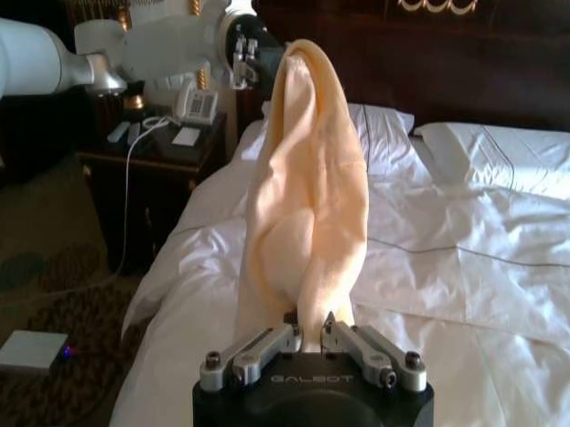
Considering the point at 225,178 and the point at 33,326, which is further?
the point at 33,326

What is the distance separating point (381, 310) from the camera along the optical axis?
772 millimetres

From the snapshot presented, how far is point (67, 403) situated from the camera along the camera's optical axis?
1143mm

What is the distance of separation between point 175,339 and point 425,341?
0.609 m

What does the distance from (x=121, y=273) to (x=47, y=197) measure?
82.6 cm

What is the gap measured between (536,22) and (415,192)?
914mm

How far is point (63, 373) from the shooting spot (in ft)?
3.999

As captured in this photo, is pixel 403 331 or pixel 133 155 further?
pixel 133 155

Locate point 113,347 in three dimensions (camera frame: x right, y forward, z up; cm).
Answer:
(-75.9, 130.4, -44.8)

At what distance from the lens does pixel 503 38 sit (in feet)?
4.504

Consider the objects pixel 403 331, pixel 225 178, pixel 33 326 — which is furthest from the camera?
pixel 33 326

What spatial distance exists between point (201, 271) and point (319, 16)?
109.2 cm

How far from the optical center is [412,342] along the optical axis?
723mm

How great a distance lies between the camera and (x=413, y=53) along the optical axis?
4.741ft

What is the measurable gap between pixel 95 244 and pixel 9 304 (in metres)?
0.412

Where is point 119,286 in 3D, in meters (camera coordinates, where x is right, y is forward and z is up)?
(-0.852, 1.519, -0.283)

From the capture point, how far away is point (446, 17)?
4.496ft

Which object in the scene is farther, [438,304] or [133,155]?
[133,155]

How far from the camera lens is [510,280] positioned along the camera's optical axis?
810 millimetres

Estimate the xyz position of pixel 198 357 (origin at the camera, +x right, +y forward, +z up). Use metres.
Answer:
(-0.198, 0.670, -0.245)

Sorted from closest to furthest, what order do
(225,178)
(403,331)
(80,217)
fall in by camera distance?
(403,331) → (225,178) → (80,217)

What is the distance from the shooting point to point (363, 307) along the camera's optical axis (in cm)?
77.7

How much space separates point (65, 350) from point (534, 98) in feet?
7.721
